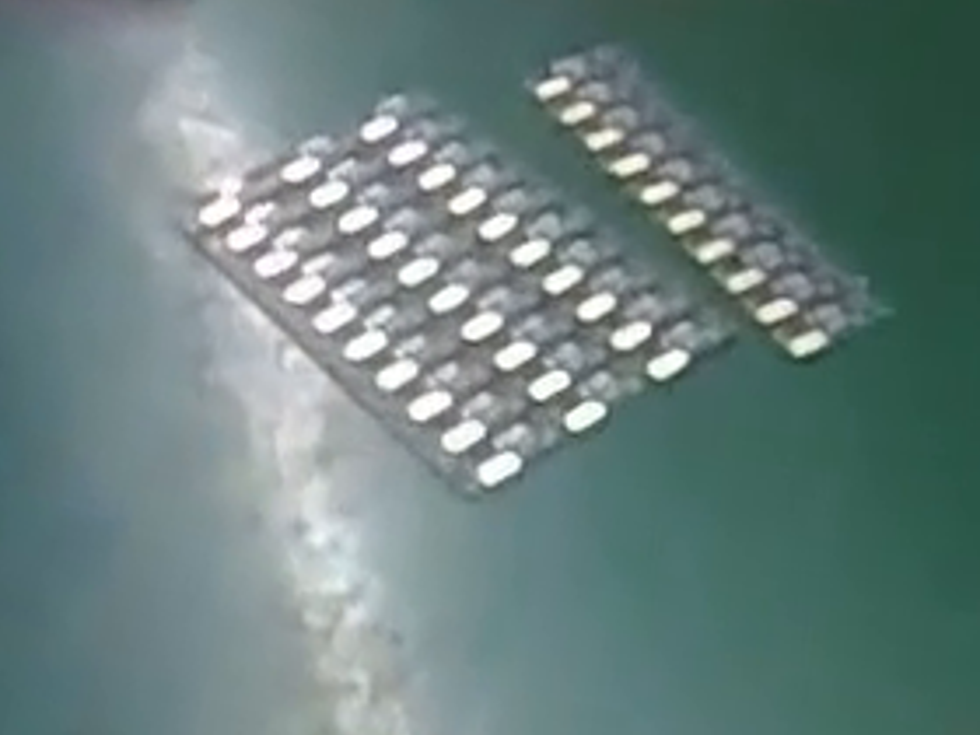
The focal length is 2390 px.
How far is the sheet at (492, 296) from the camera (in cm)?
46.8
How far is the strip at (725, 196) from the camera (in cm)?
48.3
